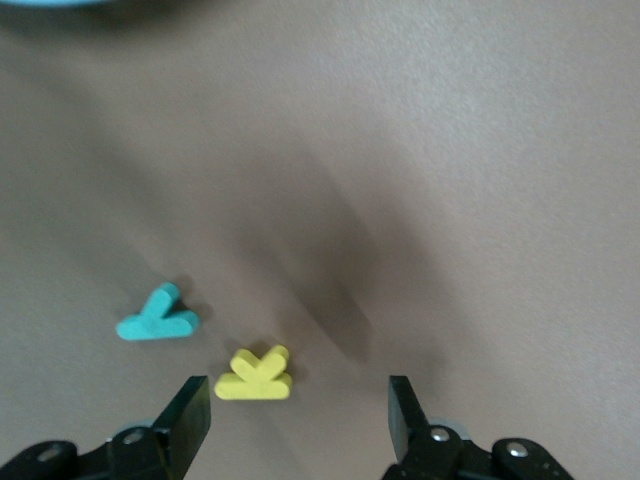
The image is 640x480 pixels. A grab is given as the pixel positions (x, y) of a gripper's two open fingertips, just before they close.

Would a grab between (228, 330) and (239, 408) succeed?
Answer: Yes

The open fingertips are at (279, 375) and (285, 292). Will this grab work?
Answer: No

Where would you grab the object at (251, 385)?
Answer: [[248, 326], [259, 411]]

